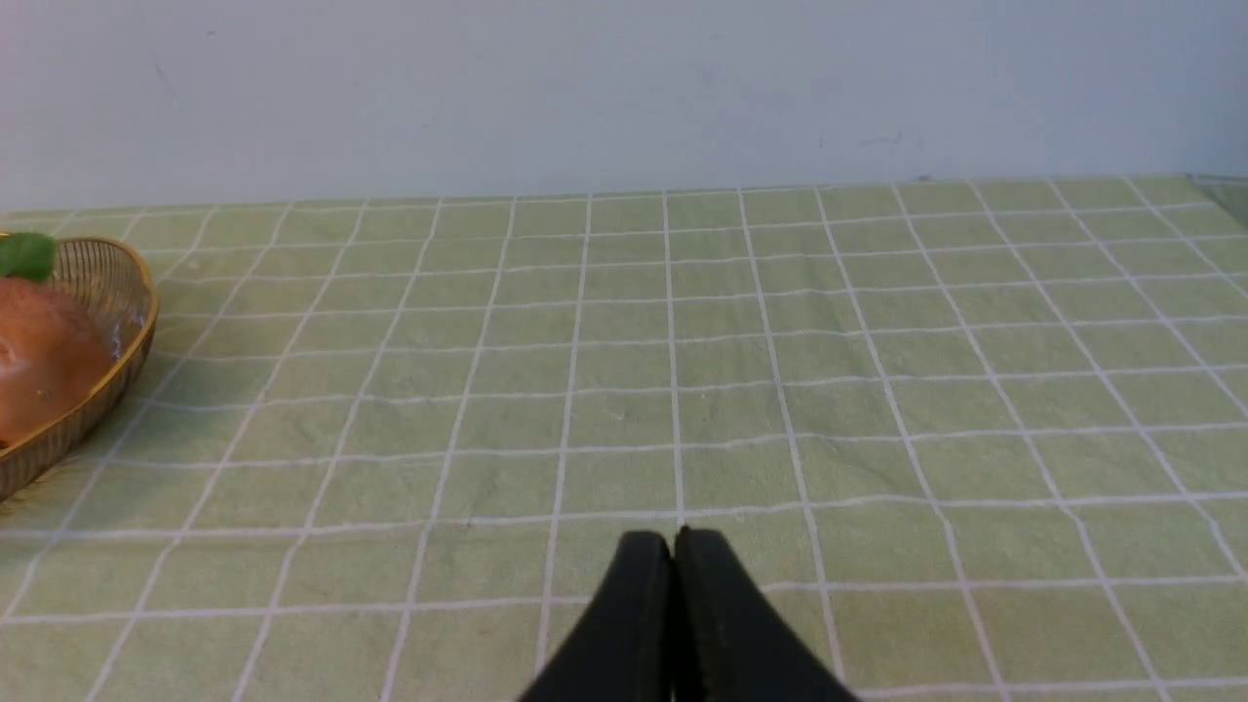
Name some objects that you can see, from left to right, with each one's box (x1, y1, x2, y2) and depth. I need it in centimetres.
1. brown wicker basket: [0, 238, 159, 502]; 42.9 cm
2. orange pumpkin: [0, 278, 113, 448]; 35.6 cm

